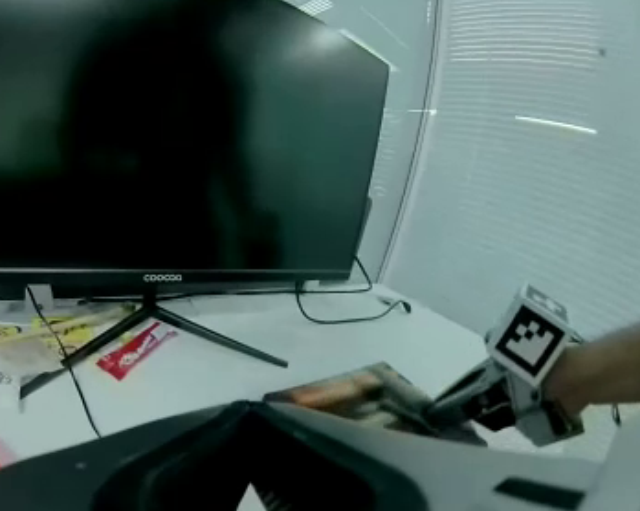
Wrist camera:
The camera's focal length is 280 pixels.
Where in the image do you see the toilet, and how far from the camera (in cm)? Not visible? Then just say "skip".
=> skip
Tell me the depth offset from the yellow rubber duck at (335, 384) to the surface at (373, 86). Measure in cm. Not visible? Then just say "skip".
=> skip
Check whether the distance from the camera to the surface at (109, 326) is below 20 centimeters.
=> no
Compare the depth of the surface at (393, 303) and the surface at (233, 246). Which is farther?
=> the surface at (393, 303)
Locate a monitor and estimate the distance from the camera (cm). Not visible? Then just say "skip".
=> (120, 112), 20.0 centimeters
